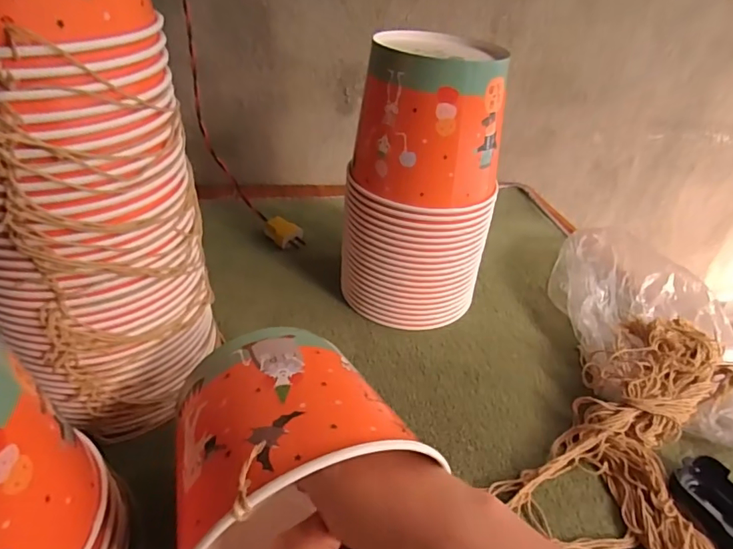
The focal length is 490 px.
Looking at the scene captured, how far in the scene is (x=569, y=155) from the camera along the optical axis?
0.927m

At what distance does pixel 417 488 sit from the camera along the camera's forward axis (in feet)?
0.890

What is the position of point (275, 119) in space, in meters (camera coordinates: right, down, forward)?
(-0.143, -0.245, 0.784)

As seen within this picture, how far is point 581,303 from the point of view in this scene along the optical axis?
554 millimetres

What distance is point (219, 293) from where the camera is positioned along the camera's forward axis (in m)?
0.559

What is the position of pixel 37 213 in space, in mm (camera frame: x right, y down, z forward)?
(-195, -36, 302)

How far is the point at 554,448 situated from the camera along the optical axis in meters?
0.431

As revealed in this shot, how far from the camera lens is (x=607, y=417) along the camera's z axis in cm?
43.2

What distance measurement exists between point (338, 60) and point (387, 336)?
45.5cm

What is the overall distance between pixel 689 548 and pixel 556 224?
0.520 m

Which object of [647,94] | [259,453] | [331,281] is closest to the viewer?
[259,453]

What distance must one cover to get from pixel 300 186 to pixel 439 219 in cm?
42.1

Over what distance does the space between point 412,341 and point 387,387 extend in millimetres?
73

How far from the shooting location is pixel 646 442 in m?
0.415

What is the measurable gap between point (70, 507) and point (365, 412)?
0.576ft

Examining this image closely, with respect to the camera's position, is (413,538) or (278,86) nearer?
(413,538)

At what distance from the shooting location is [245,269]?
0.592m

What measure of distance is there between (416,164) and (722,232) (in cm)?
106.0

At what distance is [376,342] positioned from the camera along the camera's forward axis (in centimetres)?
53.7

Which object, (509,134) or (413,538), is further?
(509,134)

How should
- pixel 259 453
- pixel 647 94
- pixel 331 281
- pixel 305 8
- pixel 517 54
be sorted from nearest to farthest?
pixel 259 453 → pixel 331 281 → pixel 305 8 → pixel 517 54 → pixel 647 94

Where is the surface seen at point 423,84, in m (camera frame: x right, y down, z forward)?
(0.050, -0.165, 0.423)

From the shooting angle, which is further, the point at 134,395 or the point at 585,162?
the point at 585,162
